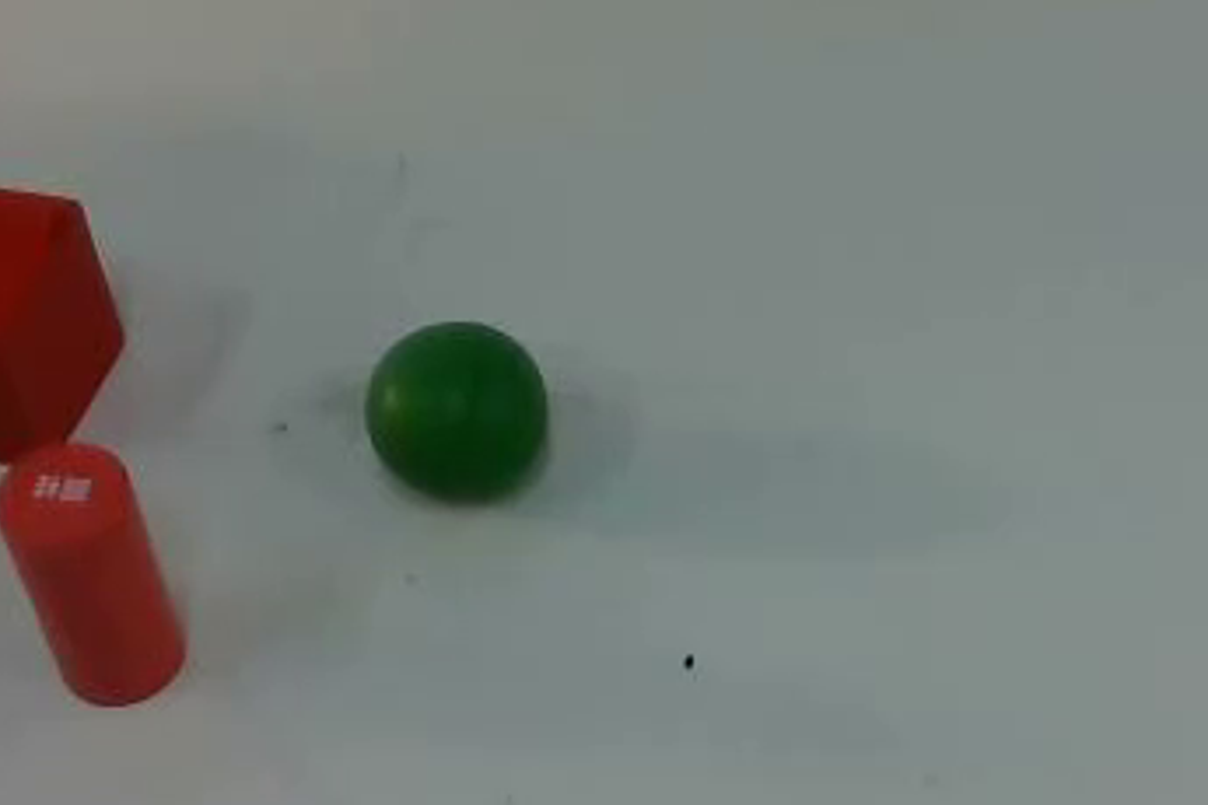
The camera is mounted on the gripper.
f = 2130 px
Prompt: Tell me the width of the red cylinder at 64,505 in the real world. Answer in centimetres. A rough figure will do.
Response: About 3 centimetres across.

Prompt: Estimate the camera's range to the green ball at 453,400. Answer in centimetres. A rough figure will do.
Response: The depth is 50 centimetres.

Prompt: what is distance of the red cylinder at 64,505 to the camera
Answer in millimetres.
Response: It's 451 millimetres away.

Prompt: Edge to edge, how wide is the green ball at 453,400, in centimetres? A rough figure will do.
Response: Close to 4 centimetres.

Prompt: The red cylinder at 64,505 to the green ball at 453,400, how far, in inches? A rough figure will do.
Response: About 4 inches, straight-line.

